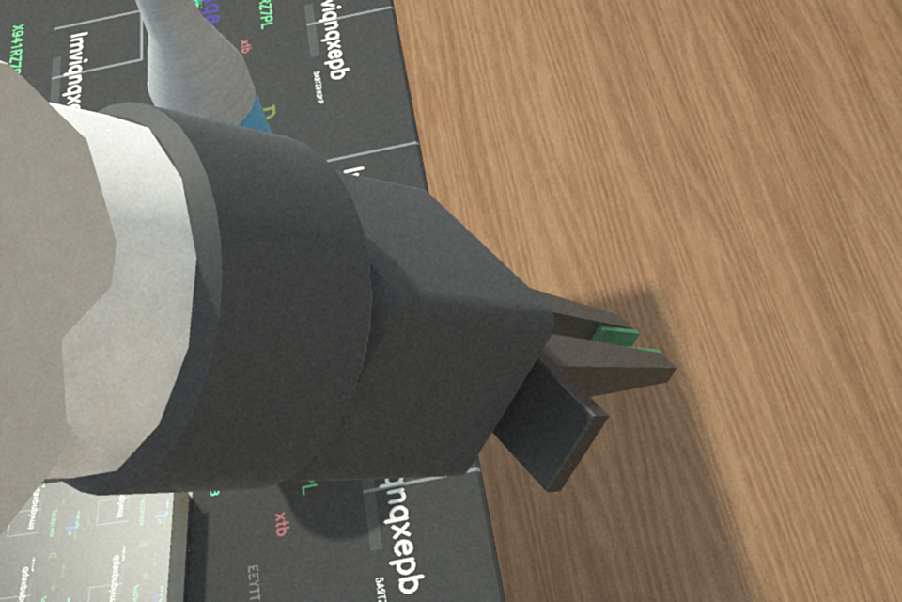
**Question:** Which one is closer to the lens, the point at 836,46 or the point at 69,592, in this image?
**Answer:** point at 69,592

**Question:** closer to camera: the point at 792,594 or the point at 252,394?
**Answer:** point at 252,394

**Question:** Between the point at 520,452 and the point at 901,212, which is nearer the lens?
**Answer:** point at 520,452

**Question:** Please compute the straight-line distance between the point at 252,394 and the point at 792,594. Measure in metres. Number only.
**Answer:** 1.19

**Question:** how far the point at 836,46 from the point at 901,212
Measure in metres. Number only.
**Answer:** 0.31

